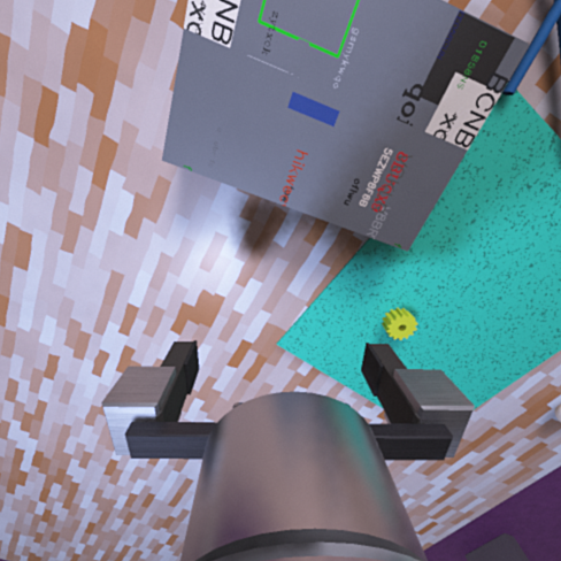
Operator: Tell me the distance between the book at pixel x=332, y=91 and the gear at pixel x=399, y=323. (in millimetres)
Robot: 182 millimetres
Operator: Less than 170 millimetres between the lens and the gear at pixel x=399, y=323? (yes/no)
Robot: No
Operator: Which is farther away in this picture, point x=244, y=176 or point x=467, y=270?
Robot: Point x=467, y=270
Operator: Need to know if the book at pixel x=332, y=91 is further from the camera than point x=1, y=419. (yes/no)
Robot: No
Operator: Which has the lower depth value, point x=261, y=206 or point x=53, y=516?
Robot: Point x=261, y=206
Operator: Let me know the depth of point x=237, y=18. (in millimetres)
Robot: 144 millimetres
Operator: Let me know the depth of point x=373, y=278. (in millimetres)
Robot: 236 millimetres
